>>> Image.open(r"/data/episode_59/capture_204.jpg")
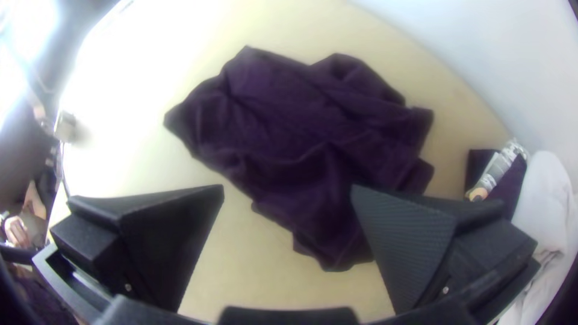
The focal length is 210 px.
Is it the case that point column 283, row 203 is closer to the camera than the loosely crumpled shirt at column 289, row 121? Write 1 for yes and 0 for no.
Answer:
1
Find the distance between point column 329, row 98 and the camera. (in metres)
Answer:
0.186 meters
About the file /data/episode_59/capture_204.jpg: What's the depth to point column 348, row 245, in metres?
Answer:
0.143 meters
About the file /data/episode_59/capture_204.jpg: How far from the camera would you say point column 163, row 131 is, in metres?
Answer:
0.285 meters
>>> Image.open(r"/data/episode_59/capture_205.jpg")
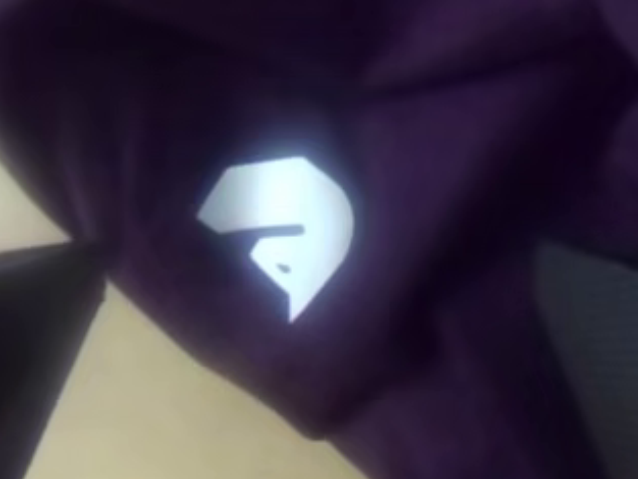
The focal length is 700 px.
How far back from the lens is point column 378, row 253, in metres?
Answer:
0.129 meters
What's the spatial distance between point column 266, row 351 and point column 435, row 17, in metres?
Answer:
0.078 meters
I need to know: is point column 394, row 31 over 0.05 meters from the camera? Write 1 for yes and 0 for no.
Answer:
1
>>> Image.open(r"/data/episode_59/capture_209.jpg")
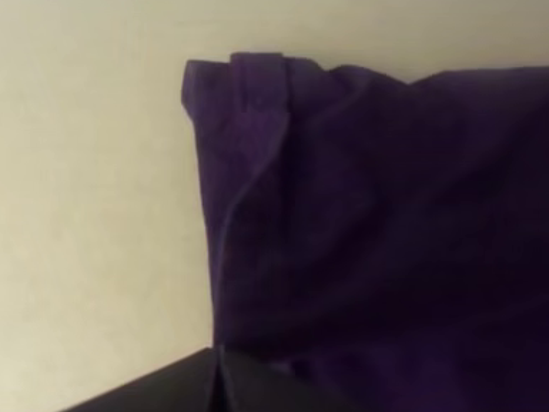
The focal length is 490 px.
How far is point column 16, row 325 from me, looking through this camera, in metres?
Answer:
0.183 meters
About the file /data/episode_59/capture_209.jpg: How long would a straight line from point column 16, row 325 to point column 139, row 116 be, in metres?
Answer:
0.125 meters
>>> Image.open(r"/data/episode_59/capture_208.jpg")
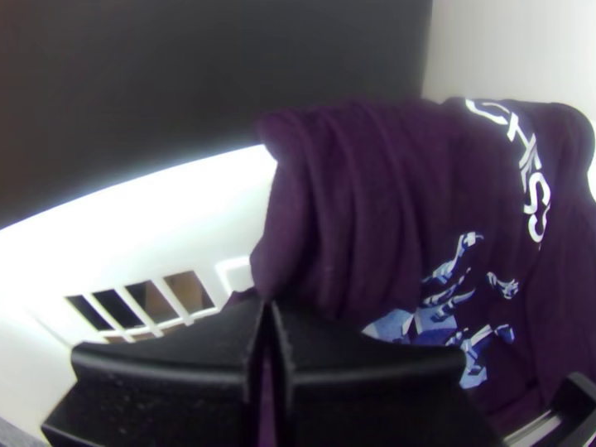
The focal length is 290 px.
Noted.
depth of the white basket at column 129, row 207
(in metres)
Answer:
0.097 meters
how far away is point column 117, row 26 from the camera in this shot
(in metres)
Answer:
0.398 meters
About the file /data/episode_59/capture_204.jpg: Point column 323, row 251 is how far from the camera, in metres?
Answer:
0.144 meters
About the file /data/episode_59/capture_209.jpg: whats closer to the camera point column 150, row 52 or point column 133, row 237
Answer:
point column 133, row 237
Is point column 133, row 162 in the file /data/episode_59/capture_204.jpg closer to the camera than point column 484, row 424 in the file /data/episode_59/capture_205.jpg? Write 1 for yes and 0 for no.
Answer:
0
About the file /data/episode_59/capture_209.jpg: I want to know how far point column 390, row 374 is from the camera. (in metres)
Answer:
0.173 meters
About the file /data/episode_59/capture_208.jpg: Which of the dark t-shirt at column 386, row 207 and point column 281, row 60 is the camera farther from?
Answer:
point column 281, row 60
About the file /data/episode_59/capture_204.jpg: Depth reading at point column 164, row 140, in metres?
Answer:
0.279 meters
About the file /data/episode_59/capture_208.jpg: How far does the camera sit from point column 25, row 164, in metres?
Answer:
0.480 meters
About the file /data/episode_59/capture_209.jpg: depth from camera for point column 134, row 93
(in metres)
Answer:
0.261 meters
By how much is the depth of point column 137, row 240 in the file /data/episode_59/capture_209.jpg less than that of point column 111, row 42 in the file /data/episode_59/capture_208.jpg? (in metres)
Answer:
0.207 meters
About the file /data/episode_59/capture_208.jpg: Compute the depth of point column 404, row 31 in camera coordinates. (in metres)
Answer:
0.581 meters
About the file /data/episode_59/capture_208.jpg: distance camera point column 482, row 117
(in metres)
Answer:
0.108 meters
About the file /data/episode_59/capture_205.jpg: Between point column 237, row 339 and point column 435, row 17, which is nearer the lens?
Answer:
point column 435, row 17
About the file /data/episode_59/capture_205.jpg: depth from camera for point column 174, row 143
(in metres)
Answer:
0.139 meters
